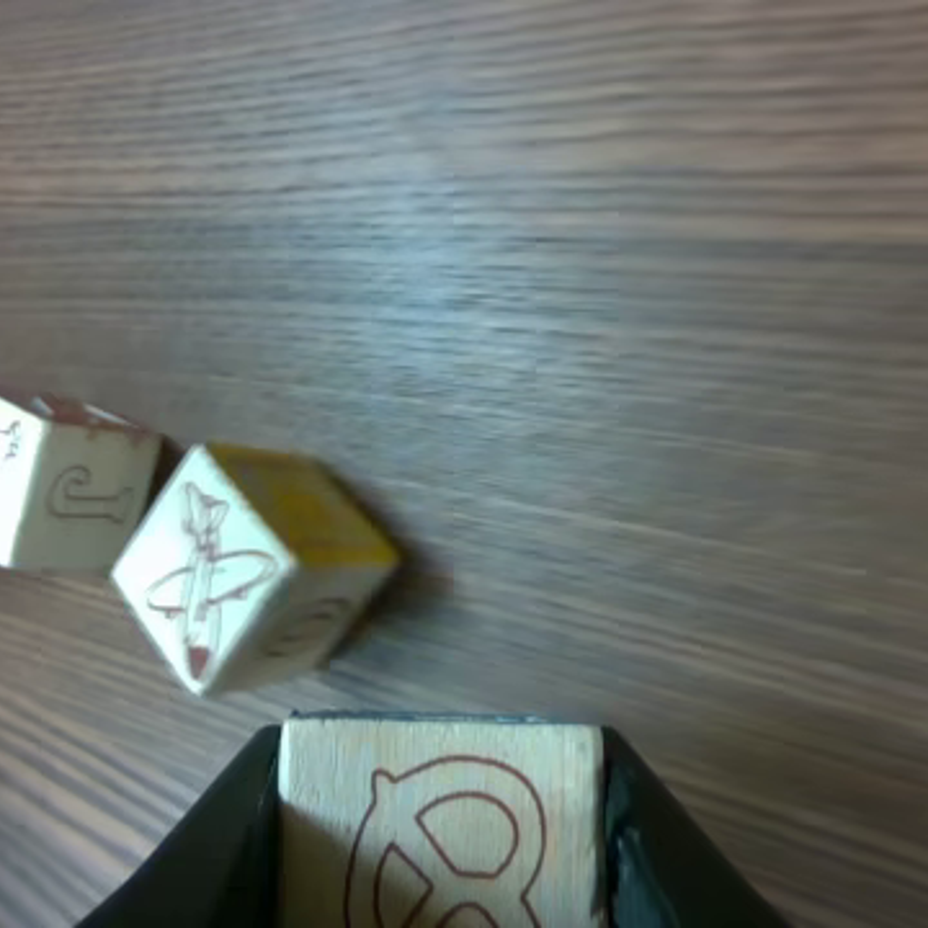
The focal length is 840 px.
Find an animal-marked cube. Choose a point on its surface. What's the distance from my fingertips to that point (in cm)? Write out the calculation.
Where the fingertips would meet: pixel (443, 770), depth ~ 9.5 cm
Animal-marked cube: pixel (256, 563), depth ~ 12.8 cm
Forward = object depth - fingertip depth = 12.8 - 9.5 = 3.3 cm
Right of the fingertips ~ -2.9 cm
Down from the fingertips ~ -2.0 cm
Distance = sqrt(forward**2 + right**2 + down**2) = sqrt(3.3**2 + (-2.9)**2 + (-2.0)**2) = 4.8 cm
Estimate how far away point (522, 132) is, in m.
0.14
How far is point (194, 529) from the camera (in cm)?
13.3
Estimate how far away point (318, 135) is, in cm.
16.7
